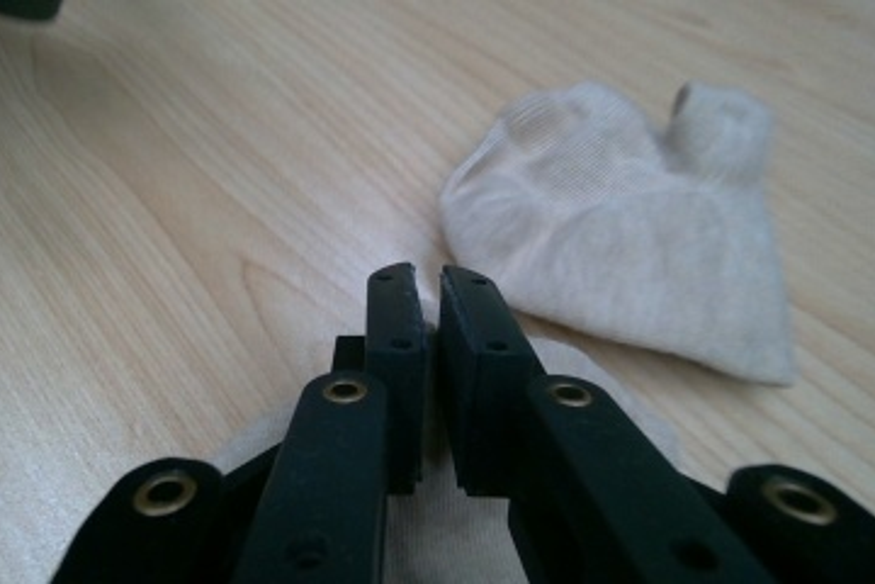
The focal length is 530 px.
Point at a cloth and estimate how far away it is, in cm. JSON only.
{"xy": [603, 212], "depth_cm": 13.7}
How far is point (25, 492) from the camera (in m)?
0.109
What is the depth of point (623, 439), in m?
0.061
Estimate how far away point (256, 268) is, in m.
0.143
